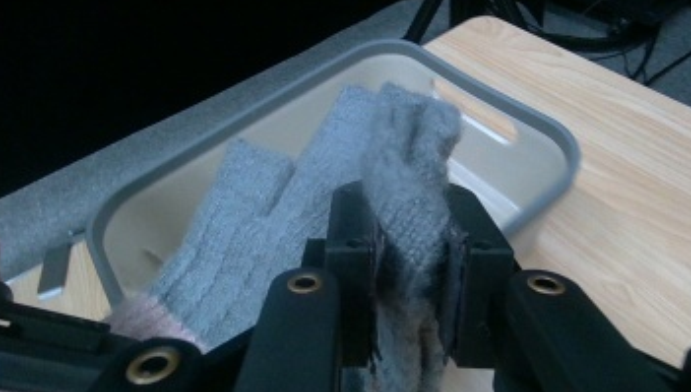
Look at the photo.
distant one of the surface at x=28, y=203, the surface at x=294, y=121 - the surface at x=28, y=203
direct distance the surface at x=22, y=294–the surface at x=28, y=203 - 1140 mm
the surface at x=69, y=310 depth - 339 mm
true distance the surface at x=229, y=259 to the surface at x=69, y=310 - 288 mm
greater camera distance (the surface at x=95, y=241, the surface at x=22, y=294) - the surface at x=22, y=294
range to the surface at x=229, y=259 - 127 mm
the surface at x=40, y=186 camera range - 1319 mm
